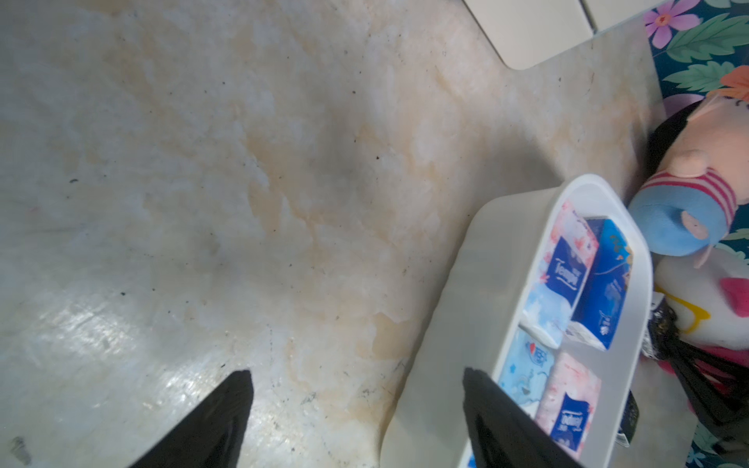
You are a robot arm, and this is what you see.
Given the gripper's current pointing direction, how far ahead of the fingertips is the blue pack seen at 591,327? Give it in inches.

The blue pack seen at 591,327 is 2.5 inches ahead.

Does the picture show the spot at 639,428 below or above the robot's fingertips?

In the picture, the spot at 639,428 is below the robot's fingertips.

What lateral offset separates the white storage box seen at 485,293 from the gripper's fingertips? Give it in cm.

Just about 7.2 centimeters right.

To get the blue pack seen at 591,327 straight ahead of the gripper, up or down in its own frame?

Go down.

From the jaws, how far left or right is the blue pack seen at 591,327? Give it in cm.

My estimate is 14.8 centimeters right.

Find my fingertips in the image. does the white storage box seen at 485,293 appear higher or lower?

In the image, the white storage box seen at 485,293 appears higher than the fingertips.

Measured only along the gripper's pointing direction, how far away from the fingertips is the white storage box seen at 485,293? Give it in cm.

About 6.1 centimeters.

